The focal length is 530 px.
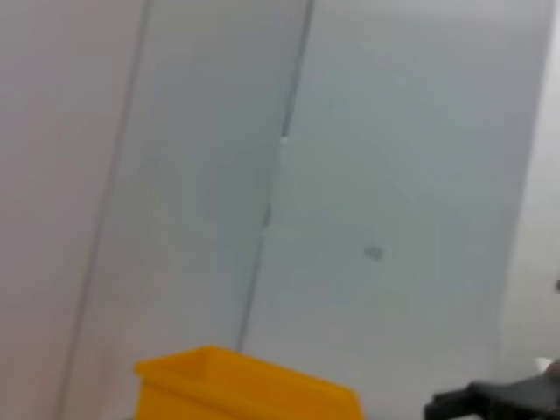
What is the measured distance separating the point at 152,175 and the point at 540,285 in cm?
246.5

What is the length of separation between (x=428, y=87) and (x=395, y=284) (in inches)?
12.79

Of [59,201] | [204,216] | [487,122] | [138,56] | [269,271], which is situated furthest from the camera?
[269,271]

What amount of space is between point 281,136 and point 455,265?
35.6 centimetres

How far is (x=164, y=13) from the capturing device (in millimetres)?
597

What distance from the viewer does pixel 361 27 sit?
0.921 meters

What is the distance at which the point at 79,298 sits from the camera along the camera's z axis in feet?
1.829

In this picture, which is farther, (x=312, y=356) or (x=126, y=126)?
(x=312, y=356)

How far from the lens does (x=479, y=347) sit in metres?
0.814

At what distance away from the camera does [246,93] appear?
0.790 m

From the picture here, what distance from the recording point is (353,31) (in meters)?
0.925

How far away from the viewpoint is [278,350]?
3.024 ft

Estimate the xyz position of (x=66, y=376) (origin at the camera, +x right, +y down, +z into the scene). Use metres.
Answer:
(-0.217, 0.171, 0.561)

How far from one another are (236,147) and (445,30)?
1.300 feet

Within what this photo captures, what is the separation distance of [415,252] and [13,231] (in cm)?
59.8

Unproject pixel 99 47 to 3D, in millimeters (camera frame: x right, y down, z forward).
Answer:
(-169, -160, 521)

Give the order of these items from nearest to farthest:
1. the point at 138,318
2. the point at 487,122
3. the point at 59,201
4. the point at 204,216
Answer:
the point at 59,201 → the point at 138,318 → the point at 204,216 → the point at 487,122

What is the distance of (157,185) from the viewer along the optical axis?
0.638m

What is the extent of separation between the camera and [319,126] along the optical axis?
931mm

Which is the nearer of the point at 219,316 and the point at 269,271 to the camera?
the point at 219,316

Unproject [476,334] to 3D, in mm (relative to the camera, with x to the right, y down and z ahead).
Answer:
(307, 186, 817)

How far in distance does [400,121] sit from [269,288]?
0.362 metres

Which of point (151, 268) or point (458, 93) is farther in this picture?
point (458, 93)
